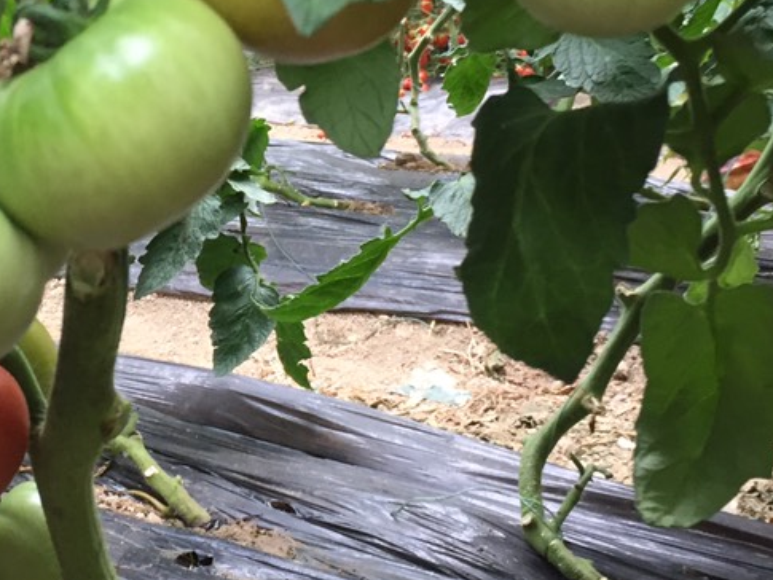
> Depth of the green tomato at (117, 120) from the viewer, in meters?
0.473 m
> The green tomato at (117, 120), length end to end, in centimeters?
7.6 cm
